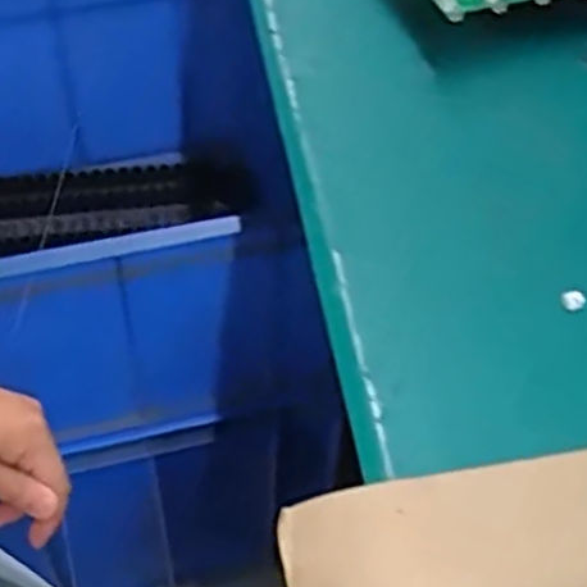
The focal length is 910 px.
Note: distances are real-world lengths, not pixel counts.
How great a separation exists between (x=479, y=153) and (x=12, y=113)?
25.91 inches

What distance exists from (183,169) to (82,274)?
1.273 feet

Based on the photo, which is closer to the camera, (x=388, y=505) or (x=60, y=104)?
(x=388, y=505)

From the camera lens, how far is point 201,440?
872 mm

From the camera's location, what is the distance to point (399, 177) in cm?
57.8

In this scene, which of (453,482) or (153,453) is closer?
(453,482)

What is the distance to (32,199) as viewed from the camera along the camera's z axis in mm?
1046

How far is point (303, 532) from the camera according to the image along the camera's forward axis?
35.9cm

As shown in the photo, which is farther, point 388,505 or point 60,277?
point 60,277

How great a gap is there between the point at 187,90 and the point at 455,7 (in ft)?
1.789

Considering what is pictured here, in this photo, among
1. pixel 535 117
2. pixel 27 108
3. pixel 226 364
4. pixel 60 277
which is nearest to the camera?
pixel 535 117

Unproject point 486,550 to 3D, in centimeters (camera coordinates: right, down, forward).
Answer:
(7.4, 9.9, 34.5)

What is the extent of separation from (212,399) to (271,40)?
0.365 metres

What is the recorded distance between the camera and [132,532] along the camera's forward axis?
914 millimetres

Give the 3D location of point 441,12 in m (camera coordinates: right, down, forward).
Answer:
(0.087, -0.164, 0.564)

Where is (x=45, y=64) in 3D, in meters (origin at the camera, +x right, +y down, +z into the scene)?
(-0.271, -0.247, 1.021)

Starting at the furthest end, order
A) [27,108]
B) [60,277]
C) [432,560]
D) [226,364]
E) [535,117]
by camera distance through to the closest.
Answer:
[27,108]
[226,364]
[60,277]
[535,117]
[432,560]

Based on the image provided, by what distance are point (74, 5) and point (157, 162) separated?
183 millimetres

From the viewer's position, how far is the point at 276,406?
0.844 meters

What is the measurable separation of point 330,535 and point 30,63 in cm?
80.4

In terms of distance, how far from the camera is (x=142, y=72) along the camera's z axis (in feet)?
3.403

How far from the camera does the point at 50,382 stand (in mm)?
757

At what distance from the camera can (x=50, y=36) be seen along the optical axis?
100.6cm
